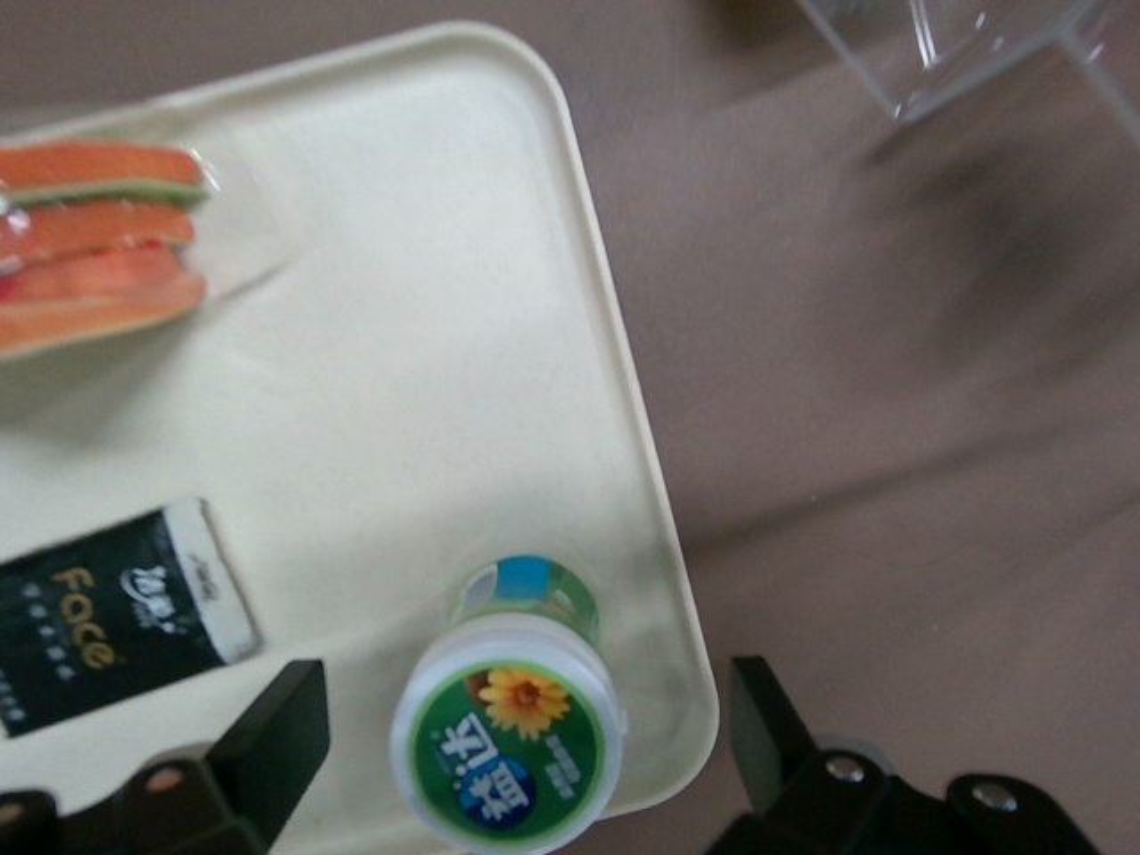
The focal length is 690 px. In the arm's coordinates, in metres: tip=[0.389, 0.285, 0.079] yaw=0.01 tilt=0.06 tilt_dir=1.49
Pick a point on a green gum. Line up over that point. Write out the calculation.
Green gum: at (506, 731)
Where the gripper would land: (535, 659)
Offset right in the picture ≈ -0.006 m
Offset up in the picture ≈ -0.017 m
Picture right, in the arm's axes = (cos(yaw), sin(yaw)) = (cos(0.01), sin(0.01)) = (1.000, 0.010)
Picture up, in the arm's axes = (-sin(yaw), cos(yaw)) = (-0.010, 1.000)
Move = offset right * picture right + offset up * picture up = -0.006 * (1.000, 0.010) + (-0.017) * (-0.010, 1.000) = (-0.006, -0.017) m
Goal = tip + move = (0.389, 0.285) + (-0.006, -0.017) = (0.383, 0.268) m
Distance to move = sqrt((-0.006)^2 + (-0.017)^2) = 0.018 m
Lined up before the move (within 0.02 m)? 0.018 < 0.02, so yes
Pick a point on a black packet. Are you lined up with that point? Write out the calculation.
Black packet: at (107, 615)
Where the gripper would land: (535, 659)
Offset right in the picture ≈ -0.134 m
Offset up in the picture ≈ -0.006 m, ignoring height (the point only appears above the landing spot because of the viewpoint)
Picture right, in the arm's axes = (cos(yaw), sin(yaw)) = (cos(0.01), sin(0.01)) = (1.000, 0.010)
Picture up, in the arm's axes = (-sin(yaw), cos(yaw)) = (-0.010, 1.000)
Move = offset right * picture right + offset up * picture up = -0.134 * (1.000, 0.010) + (-0.006) * (-0.010, 1.000) = (-0.134, -0.007) m
Goal = tip + move = (0.389, 0.285) + (-0.134, -0.007) = (0.255, 0.278) m
Distance to move = sqrt((-0.134)^2 + (-0.007)^2) = 0.134 m
Lined up (within 0.02 m)? 0.134 >= 0.02, so no
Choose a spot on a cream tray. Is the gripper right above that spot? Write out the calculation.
Cream tray: at (410, 357)
Where the gripper would land: (535, 659)
Offset right in the picture ≈ -0.045 m
Offset up in the picture ≈ 0.072 m
Picture right, in the arm's axes = (cos(yaw), sin(yaw)) = (cos(0.01), sin(0.01)) = (1.000, 0.010)
Picture up, in the arm's axes = (-sin(yaw), cos(yaw)) = (-0.010, 1.000)
Move = offset right * picture right + offset up * picture up = -0.045 * (1.000, 0.010) + 0.072 * (-0.010, 1.000) = (-0.046, 0.072) m
Goal = tip + move = (0.389, 0.285) + (-0.046, 0.072) = (0.343, 0.357) m
Distance to move = sqrt((-0.046)^2 + 0.072^2) = 0.085 m
Lined up (within 0.02 m)? 0.085 >= 0.02, so no
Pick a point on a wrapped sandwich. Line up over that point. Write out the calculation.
Wrapped sandwich: at (100, 243)
Where the gripper would land: (535, 659)
Offset right in the picture ≈ -0.122 m
Offset up in the picture ≈ 0.104 m
Picture right, in the arm's axes = (cos(yaw), sin(yaw)) = (cos(0.01), sin(0.01)) = (1.000, 0.010)
Picture up, in the arm's axes = (-sin(yaw), cos(yaw)) = (-0.010, 1.000)
Move = offset right * picture right + offset up * picture up = -0.122 * (1.000, 0.010) + 0.104 * (-0.010, 1.000) = (-0.123, 0.103) m
Goal = tip + move = (0.389, 0.285) + (-0.123, 0.103) = (0.266, 0.388) m
Distance to move = sqrt((-0.123)^2 + 0.103^2) = 0.160 m
Lined up before the move (within 0.02 m)? 0.160 >= 0.02, so no
